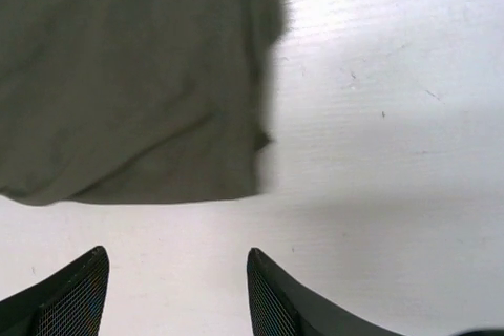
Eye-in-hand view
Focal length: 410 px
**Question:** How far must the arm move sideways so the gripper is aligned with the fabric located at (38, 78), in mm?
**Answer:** left by 109

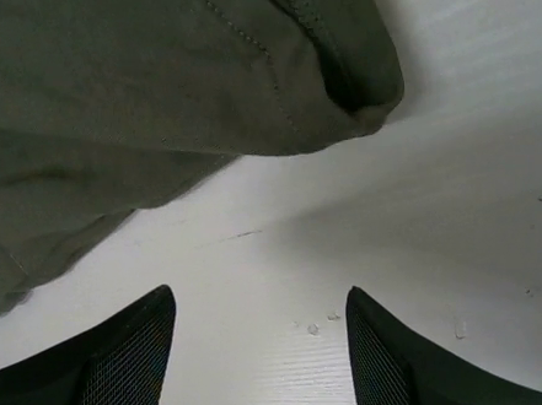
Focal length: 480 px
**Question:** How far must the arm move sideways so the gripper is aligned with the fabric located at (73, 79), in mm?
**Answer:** left by 63

